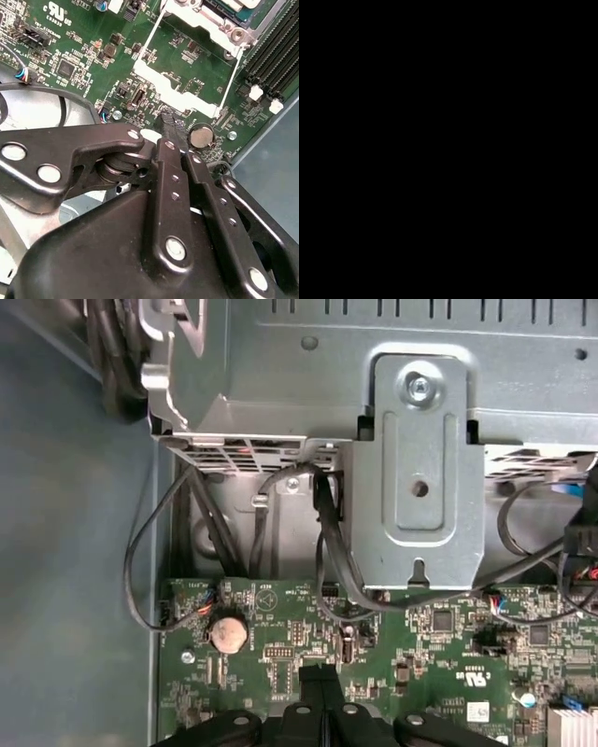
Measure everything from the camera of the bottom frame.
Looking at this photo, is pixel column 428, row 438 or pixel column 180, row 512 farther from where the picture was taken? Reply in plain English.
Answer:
I think pixel column 180, row 512.
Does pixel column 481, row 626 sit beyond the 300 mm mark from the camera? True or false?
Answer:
false
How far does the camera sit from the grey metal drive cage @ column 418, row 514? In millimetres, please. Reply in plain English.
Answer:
Close to 132 mm.
